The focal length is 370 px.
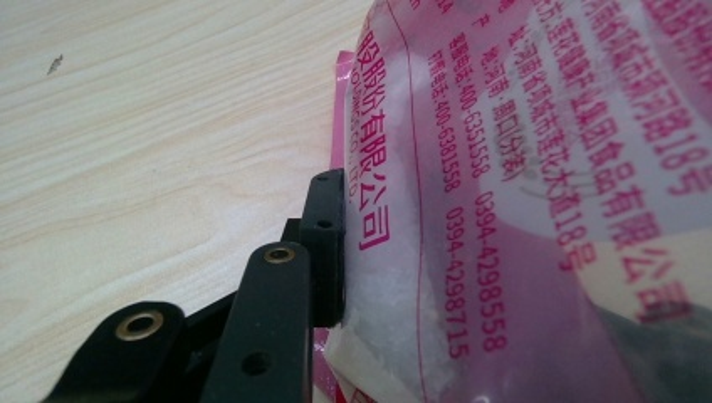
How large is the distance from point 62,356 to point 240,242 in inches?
2.72

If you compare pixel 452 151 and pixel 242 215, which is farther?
pixel 242 215

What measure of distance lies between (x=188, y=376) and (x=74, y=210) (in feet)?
0.42

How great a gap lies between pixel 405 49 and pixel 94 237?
0.454 feet

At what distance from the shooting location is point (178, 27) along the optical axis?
0.688 ft

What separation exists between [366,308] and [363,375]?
0.54 inches

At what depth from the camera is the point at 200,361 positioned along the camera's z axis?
6.6cm

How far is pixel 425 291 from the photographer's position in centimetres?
7.4

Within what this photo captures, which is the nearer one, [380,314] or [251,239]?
[380,314]

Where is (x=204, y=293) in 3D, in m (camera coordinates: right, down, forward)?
(-0.053, 0.032, 0.128)

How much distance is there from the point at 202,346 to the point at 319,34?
0.552 ft

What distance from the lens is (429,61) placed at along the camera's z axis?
3.63 inches

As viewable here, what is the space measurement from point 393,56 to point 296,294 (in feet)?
0.24

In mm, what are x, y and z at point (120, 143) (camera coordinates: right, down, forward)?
(-110, -27, 169)

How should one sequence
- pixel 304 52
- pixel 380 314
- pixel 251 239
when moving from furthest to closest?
pixel 304 52, pixel 251 239, pixel 380 314

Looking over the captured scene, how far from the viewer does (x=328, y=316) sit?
0.271ft

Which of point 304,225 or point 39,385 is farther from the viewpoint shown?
point 39,385

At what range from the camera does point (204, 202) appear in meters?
0.15

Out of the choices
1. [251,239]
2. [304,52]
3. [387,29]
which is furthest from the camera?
[304,52]

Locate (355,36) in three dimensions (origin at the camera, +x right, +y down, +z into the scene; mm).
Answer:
(0, -85, 187)

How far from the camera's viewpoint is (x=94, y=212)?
0.15 m

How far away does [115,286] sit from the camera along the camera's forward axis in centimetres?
13.3

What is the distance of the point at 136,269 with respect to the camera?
5.34 inches
